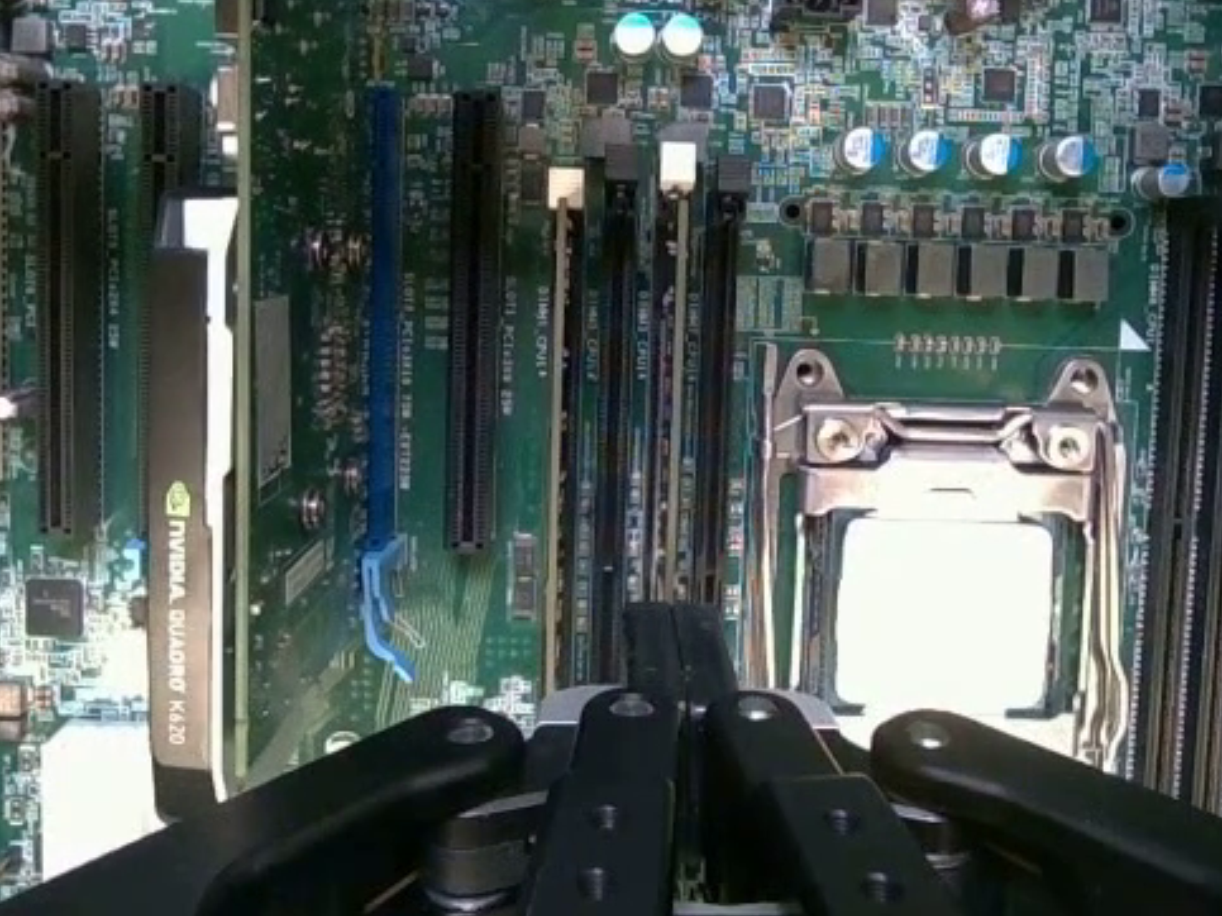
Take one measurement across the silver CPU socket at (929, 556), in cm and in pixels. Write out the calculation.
Real span ≈ 6.6 cm
Edges: (798, 552), (1119, 563)
Span in pixels = √((1119 − 798)² + (563 − 552)²) = 321 px
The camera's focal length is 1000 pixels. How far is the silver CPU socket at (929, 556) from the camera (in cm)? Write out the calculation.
Distance = focal length × real span ÷ span in pixels = 1000 × 6.6 ÷ 321 = 20.6 cm
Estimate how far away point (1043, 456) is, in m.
0.199
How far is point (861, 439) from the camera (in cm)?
19.9
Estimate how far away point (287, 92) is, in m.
0.142
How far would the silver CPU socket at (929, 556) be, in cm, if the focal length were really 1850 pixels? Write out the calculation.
Distance = focal length × real span ÷ span in pixels = 1850 × 6.6 ÷ 321 = 38.0 cm
